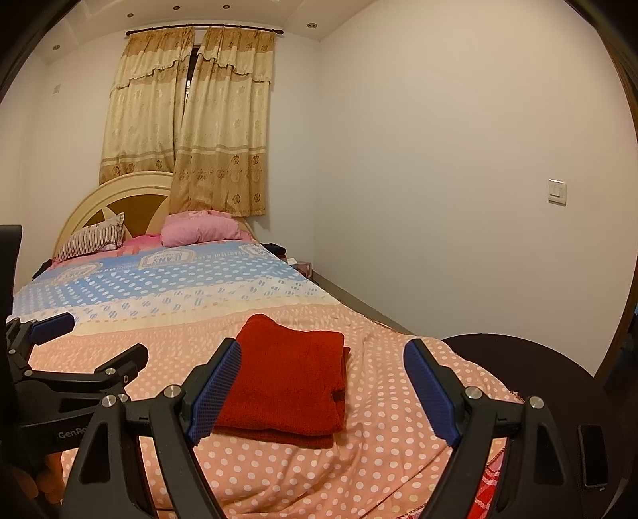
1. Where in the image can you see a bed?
(278,470)
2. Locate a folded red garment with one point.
(287,383)
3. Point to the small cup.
small cup not found
